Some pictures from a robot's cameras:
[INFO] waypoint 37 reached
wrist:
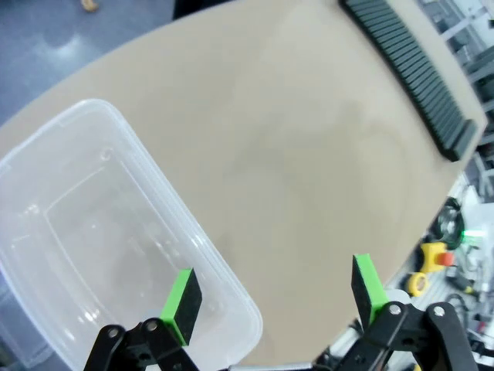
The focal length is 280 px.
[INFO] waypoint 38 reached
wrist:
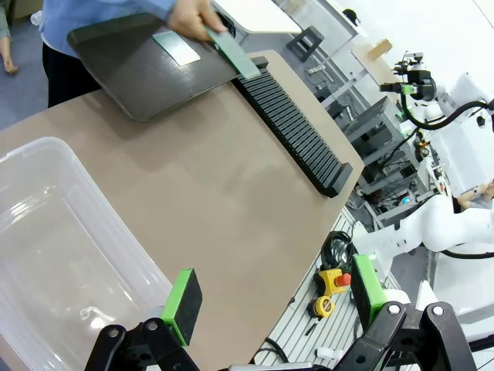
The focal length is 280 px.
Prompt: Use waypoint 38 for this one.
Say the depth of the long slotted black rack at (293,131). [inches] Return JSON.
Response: {"result_in": 32.0}

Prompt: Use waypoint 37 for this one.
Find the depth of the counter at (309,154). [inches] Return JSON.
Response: {"result_in": 17.5}

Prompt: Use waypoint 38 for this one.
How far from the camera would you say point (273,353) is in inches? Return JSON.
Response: {"result_in": 24.9}

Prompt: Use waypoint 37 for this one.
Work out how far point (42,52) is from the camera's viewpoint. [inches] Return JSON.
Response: {"result_in": 45.6}

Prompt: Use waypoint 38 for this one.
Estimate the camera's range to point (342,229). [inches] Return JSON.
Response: {"result_in": 39.7}

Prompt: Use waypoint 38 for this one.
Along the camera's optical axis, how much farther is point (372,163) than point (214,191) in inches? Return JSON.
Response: {"result_in": 82.7}

